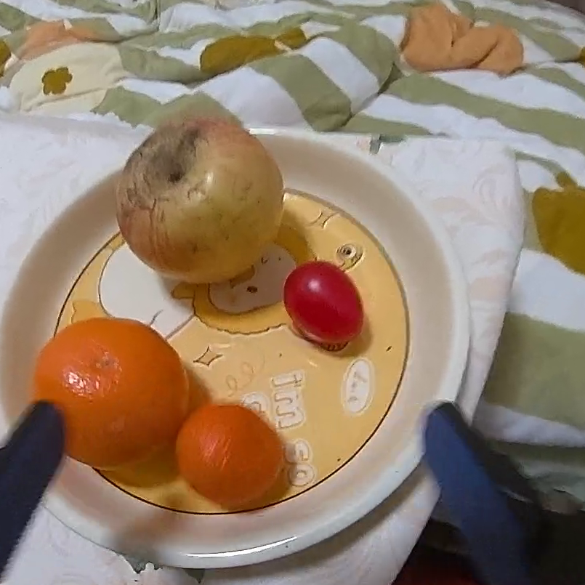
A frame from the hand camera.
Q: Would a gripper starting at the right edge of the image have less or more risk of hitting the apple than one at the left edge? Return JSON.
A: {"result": "less"}
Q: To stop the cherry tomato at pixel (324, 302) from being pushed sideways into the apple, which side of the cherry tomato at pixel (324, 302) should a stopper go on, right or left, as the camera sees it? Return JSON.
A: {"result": "left"}
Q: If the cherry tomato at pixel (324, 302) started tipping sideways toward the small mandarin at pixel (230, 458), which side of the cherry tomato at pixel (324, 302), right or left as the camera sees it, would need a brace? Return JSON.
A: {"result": "left"}
